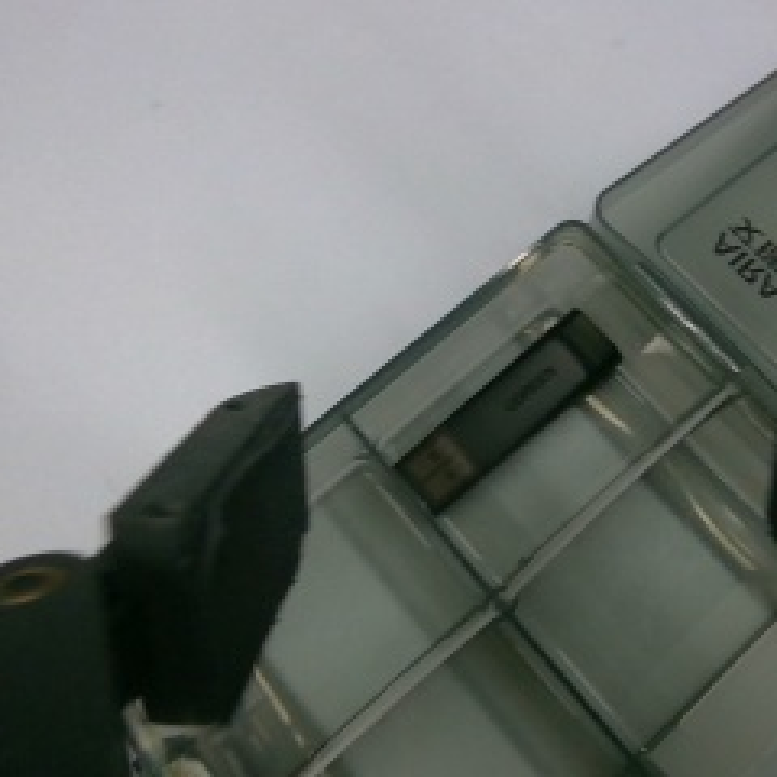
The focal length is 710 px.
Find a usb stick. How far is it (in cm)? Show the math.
Pixel: (571, 357)
Endpoints: (419, 490), (599, 333)
Size in pixels = sqrt((599 - 419)^2 + (490 - 333)^2) = 239 px
Real size: about 5.9 cm
Distance = focal length * real size / size in pixels = 710 * 5.9 / 239 = 17.5 cm
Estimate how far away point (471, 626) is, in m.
0.16
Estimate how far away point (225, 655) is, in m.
0.07
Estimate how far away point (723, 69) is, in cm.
21.1
